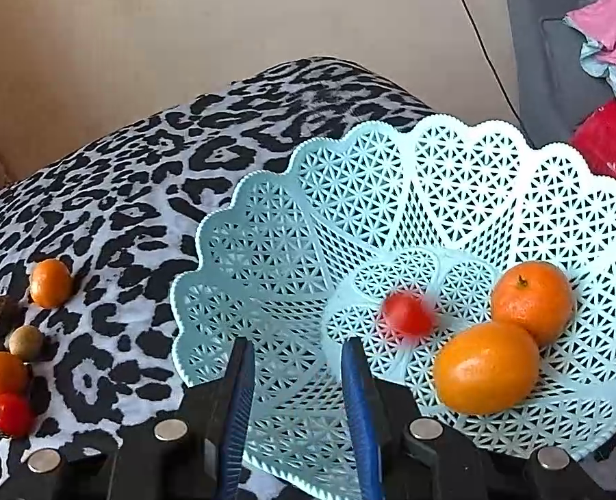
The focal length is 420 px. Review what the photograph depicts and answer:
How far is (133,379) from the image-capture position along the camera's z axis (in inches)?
8.78

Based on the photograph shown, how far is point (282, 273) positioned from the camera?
0.749 ft

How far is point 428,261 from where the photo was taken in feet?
0.760

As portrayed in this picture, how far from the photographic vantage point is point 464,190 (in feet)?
0.785

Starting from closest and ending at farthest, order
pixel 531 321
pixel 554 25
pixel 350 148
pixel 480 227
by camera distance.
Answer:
pixel 531 321 → pixel 480 227 → pixel 350 148 → pixel 554 25

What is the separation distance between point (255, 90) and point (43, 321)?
373 mm

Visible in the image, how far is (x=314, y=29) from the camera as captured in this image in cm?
105.3

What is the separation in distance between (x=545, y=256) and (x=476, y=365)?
0.091 metres

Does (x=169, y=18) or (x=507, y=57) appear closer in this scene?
(x=169, y=18)

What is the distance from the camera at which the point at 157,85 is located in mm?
1090

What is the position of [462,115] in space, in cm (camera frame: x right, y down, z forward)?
(49.9, -42.9, 124.4)

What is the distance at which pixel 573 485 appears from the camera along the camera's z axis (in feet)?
0.185

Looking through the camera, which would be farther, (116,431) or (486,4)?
(486,4)

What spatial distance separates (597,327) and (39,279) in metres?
0.362

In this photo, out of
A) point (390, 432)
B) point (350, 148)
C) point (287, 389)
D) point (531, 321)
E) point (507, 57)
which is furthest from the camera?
point (507, 57)

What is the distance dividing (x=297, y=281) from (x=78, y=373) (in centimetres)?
15.7

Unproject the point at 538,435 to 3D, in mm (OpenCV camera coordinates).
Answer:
(83, 66, 124)

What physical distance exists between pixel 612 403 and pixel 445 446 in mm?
81

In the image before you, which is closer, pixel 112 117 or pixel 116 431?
pixel 116 431

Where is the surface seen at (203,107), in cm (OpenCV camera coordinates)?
(-13.6, -18.8, 52.0)

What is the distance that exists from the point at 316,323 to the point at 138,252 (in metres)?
0.170

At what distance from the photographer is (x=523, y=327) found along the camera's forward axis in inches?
6.23

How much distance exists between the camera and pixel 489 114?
1245 mm
